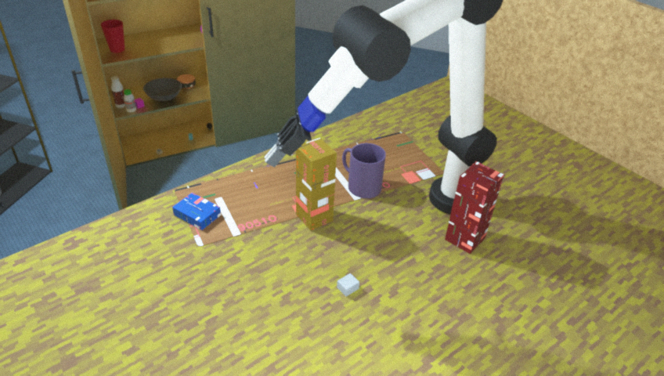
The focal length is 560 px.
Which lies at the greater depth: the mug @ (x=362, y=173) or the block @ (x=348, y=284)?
the mug
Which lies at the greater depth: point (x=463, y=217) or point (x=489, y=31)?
point (x=489, y=31)
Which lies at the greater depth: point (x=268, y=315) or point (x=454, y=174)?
point (x=454, y=174)
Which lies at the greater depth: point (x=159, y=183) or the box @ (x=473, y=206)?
point (x=159, y=183)
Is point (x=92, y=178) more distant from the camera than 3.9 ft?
yes
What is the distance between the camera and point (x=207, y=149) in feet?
9.0 ft
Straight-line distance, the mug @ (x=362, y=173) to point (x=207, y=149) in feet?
4.9 ft
